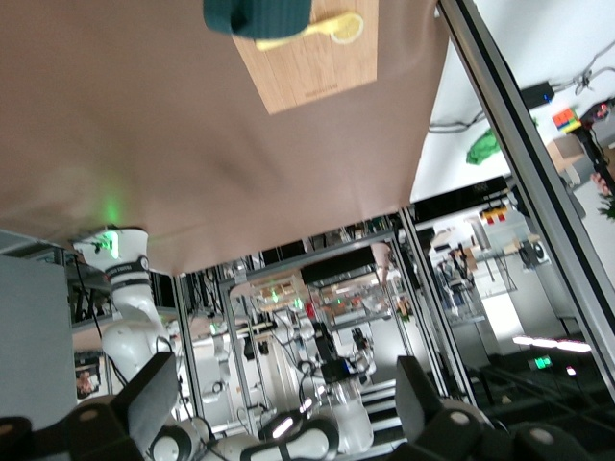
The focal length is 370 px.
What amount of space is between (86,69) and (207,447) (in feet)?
3.06

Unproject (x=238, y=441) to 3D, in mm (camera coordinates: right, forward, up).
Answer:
(-187, 963, -539)

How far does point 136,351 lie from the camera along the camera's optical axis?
1.03 metres

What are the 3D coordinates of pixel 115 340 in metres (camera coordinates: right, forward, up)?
(-0.531, 1.009, -0.289)

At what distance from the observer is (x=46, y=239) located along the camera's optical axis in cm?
109.0

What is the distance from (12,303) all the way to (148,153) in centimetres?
130.5

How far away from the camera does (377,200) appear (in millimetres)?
1588

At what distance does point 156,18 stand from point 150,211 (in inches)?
26.60

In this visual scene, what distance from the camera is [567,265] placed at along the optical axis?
1.549ft

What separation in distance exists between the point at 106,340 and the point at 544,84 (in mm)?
1403

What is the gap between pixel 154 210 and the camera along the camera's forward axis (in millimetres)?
1106

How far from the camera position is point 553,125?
1.33 m

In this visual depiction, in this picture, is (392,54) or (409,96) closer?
(392,54)

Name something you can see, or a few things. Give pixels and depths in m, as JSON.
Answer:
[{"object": "cup", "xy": [258, 18], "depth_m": 0.246}]

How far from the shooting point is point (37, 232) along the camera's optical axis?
1038 millimetres

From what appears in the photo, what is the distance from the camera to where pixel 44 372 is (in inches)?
64.79

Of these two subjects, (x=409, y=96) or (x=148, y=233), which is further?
(x=148, y=233)

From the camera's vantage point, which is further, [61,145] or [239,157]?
[239,157]
